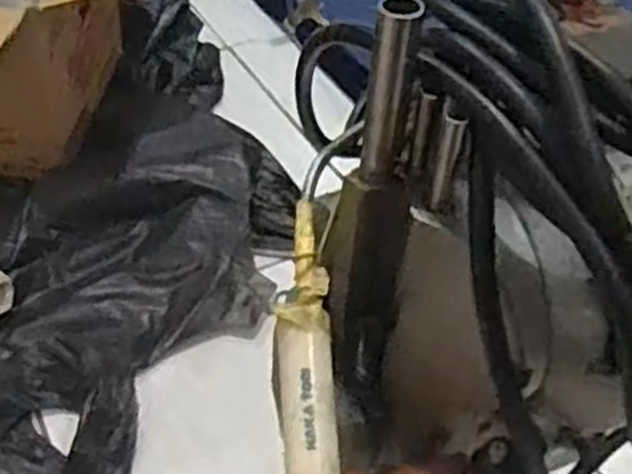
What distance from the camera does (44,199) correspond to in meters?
0.883

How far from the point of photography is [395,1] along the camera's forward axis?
0.302m

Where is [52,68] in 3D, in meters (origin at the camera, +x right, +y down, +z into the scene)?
(-0.287, -0.183, 0.896)

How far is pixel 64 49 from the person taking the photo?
91.4 centimetres

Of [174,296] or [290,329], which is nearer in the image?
[290,329]

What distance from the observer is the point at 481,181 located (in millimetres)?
314

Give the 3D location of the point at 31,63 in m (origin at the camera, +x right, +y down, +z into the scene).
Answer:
(-0.299, -0.182, 0.861)

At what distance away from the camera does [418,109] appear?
321 mm

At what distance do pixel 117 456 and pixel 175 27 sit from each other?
22.78 inches

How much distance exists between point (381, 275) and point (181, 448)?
1.416ft

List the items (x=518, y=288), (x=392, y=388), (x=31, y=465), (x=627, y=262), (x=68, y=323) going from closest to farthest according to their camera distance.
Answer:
(x=627, y=262) → (x=518, y=288) → (x=392, y=388) → (x=31, y=465) → (x=68, y=323)

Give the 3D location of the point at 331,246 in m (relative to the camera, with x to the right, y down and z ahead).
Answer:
(0.006, 0.004, 0.363)

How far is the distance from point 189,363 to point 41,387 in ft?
0.441

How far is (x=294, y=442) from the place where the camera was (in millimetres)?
343

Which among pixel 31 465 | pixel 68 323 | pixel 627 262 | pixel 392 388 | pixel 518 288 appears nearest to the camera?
pixel 627 262

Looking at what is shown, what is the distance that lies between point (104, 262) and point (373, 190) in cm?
58.0

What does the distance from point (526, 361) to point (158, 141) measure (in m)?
0.636

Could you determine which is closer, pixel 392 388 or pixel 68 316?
pixel 392 388

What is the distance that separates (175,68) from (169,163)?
197mm

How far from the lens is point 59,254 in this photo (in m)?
0.862

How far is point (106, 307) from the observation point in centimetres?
83.7

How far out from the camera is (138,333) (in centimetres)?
81.3

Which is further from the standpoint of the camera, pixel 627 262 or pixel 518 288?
pixel 518 288
